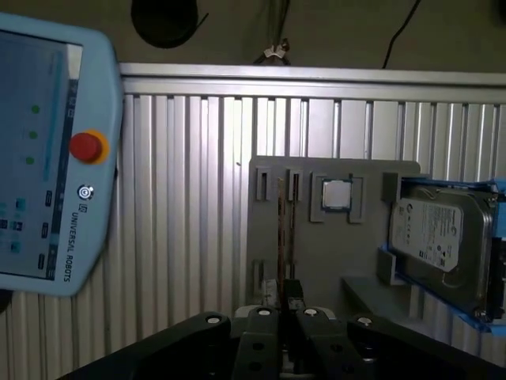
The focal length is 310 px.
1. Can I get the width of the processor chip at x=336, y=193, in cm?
My estimate is 3.3 cm.
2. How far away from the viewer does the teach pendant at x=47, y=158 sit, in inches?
Looks like 13.3 in.
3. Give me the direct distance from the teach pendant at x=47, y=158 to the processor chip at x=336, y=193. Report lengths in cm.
Approximately 32.3 cm.
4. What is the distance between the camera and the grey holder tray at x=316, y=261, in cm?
The depth is 37.9 cm.
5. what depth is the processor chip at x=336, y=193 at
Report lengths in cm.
Roughly 36.1 cm.
